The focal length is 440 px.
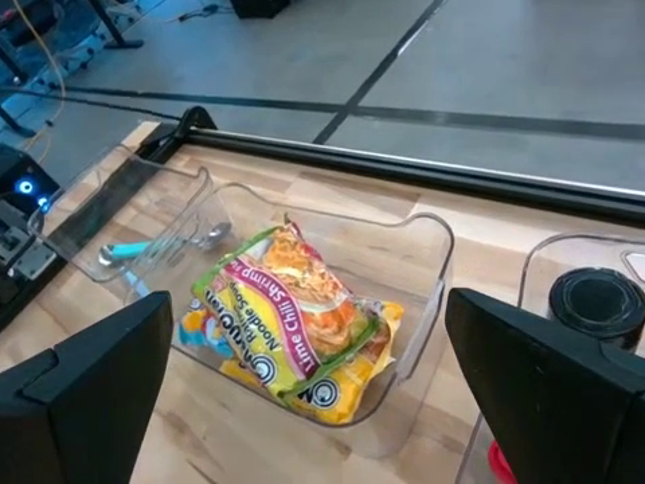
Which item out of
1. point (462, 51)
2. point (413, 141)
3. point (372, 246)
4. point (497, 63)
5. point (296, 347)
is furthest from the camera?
point (462, 51)

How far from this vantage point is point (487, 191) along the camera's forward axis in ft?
1.50

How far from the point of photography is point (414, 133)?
193.9cm

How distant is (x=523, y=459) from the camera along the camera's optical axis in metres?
0.09

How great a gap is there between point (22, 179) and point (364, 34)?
83.69 inches

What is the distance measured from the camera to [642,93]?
1.69 meters

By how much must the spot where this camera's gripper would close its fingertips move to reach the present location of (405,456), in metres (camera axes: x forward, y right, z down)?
(0.221, 0.061, 0.140)

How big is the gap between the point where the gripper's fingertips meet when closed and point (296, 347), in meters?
0.23

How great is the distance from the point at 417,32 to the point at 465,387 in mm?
2536

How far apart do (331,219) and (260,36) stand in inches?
124.63

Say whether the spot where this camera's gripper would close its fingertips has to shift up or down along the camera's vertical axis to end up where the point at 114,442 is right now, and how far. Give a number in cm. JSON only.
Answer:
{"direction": "down", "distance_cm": 1.8}

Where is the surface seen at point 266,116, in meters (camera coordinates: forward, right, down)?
(2.453, -0.319, -0.710)

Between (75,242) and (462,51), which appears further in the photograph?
(462,51)

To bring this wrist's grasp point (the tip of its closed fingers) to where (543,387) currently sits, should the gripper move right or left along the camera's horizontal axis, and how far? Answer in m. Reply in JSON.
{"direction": "right", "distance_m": 0.041}

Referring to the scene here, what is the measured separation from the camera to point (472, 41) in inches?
89.22

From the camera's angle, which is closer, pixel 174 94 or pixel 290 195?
pixel 290 195

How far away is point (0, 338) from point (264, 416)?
17.31 inches

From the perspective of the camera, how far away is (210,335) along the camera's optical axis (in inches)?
15.46

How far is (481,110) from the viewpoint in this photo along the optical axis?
1.91 metres

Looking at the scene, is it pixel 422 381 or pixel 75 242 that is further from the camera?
pixel 75 242

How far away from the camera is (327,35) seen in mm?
2859

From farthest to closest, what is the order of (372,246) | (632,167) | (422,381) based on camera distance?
(632,167)
(372,246)
(422,381)

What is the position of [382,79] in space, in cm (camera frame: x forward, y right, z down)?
(230.8, 30.4, -84.2)

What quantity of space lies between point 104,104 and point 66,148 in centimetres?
56.6

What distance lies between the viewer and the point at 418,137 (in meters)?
1.92

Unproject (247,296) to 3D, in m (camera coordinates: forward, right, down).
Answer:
(0.348, -0.060, 0.043)

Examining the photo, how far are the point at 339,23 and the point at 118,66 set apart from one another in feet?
7.78
